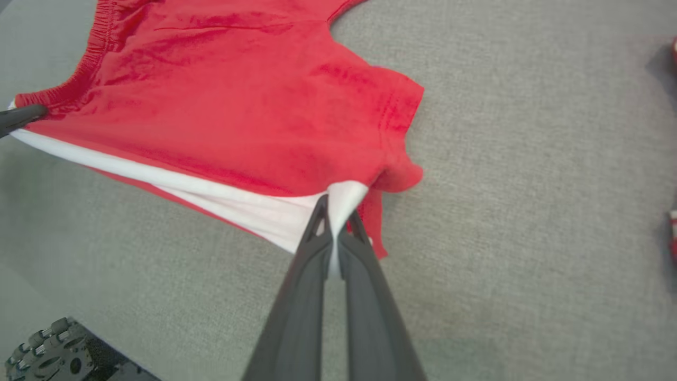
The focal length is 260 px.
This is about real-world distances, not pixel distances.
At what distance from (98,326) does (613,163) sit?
1.208 ft

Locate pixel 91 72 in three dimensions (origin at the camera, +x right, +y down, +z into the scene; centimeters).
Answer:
(-22.7, -10.5, 22.9)

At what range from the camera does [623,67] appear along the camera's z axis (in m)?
0.167

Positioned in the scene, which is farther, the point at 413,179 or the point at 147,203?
the point at 147,203

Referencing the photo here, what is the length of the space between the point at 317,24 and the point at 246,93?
0.080 metres

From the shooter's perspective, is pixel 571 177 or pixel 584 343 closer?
pixel 584 343

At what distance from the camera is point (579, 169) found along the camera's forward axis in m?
0.152

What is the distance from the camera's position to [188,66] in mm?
219

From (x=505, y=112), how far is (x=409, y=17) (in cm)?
10.7

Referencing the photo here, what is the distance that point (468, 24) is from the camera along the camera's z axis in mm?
195

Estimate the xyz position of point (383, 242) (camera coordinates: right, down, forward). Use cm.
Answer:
(2.8, 3.4, 15.9)

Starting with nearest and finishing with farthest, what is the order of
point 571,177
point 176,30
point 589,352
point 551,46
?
point 589,352 → point 571,177 → point 551,46 → point 176,30

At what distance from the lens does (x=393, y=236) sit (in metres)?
0.159

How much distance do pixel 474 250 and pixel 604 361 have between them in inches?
3.40

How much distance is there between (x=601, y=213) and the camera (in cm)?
14.4

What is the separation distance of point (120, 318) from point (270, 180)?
0.154 meters

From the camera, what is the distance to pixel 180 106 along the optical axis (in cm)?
20.6

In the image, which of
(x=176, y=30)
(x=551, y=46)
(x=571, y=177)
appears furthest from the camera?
(x=176, y=30)

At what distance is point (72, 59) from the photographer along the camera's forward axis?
26.4 centimetres

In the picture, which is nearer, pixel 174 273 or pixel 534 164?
pixel 534 164

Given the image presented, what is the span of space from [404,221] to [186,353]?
16.8cm

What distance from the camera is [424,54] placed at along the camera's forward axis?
0.190 m

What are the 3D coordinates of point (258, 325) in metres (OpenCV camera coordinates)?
(-0.050, 0.088, 0.163)
